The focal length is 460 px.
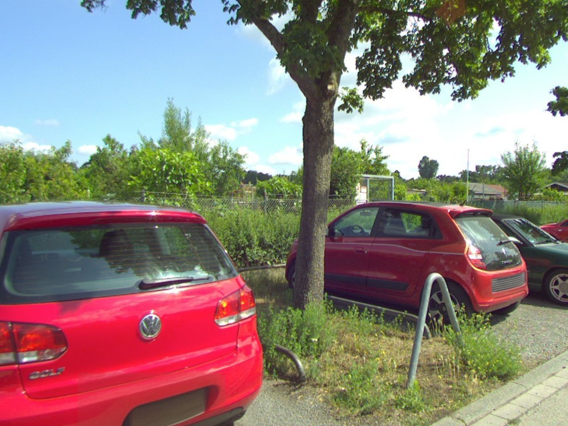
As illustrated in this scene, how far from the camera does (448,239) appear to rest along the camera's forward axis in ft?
18.7

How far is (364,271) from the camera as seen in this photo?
6505mm

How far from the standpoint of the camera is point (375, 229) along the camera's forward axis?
648cm

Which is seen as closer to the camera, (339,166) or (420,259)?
(420,259)

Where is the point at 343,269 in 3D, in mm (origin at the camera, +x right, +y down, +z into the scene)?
(871, 792, 6790)

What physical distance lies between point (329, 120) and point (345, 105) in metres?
0.25

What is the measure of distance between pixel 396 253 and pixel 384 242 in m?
0.23

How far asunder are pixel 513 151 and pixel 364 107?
2937 centimetres

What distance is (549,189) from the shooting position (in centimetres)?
3164

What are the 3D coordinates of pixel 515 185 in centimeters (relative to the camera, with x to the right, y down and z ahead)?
(1491, -167, 2984)

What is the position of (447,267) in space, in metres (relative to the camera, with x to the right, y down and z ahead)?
(1.96, 0.63, 5.57)

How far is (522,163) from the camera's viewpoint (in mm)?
29670

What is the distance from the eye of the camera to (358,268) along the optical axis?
661cm

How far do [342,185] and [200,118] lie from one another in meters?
20.1

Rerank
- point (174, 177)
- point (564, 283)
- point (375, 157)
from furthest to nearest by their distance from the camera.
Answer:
point (375, 157), point (174, 177), point (564, 283)

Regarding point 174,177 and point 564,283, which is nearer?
point 564,283

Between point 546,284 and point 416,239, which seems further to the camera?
point 546,284

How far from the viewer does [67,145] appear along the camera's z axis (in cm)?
1421

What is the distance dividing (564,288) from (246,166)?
38.2ft

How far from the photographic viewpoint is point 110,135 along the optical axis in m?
18.2

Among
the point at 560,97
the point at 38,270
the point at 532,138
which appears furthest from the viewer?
the point at 532,138

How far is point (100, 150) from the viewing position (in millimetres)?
18547

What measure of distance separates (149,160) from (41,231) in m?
11.3
